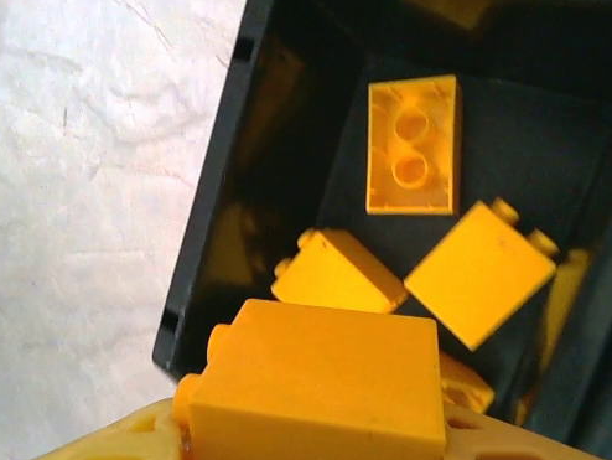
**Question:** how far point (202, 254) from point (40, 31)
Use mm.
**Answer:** 238

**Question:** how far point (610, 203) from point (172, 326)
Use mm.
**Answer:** 131

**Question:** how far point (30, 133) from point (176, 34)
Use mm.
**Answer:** 126

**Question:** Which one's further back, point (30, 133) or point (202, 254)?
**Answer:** point (30, 133)

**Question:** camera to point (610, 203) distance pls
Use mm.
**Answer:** 121

